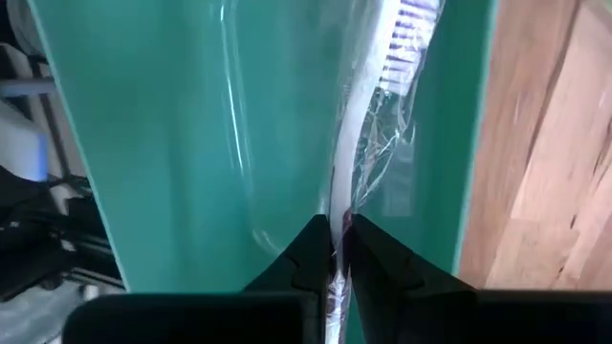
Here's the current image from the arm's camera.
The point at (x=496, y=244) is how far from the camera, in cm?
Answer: 22.9 centimeters
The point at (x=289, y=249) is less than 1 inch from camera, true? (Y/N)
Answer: N
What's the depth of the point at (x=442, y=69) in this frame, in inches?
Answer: 7.6 inches
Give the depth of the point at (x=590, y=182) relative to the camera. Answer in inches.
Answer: 7.7 inches
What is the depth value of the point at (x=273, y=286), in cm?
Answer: 5.9 centimeters
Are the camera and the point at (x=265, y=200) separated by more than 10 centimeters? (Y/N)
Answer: Y
